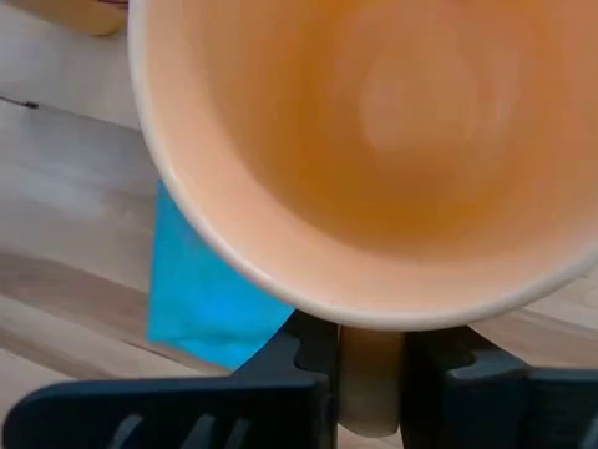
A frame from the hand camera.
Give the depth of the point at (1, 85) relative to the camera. The camera is 30.8 centimetres from the point at (1, 85).
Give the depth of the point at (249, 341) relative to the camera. The camera is 29.8 centimetres from the point at (249, 341).
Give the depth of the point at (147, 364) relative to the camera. The camera is 32.8 centimetres from the point at (147, 364).
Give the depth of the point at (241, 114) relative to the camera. The camera is 9.7 centimetres from the point at (241, 114).
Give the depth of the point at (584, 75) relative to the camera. The camera is 8.4 centimetres from the point at (584, 75).
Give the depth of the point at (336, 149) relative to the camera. The camera is 13.0 centimetres from the point at (336, 149).
